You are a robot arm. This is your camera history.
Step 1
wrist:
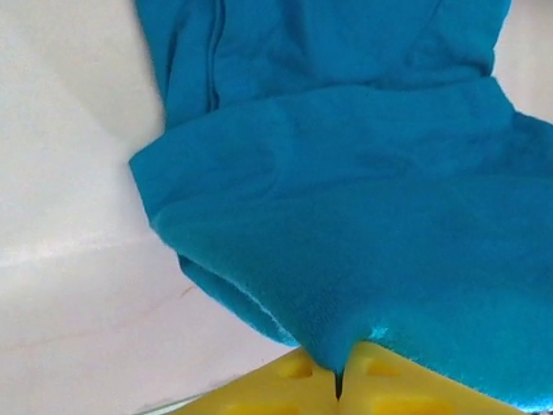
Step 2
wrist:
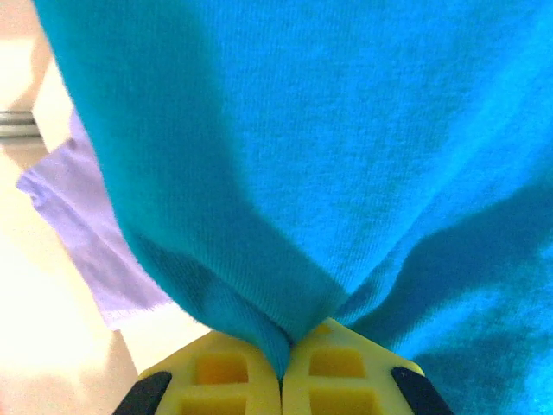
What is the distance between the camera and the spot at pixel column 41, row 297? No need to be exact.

It's about 429 millimeters away.

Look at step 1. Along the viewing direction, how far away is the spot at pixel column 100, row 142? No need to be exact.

Close to 227 millimeters.

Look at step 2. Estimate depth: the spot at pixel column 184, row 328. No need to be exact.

322 millimeters.

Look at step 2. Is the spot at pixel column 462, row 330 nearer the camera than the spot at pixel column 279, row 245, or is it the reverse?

I'd say the spot at pixel column 279, row 245.

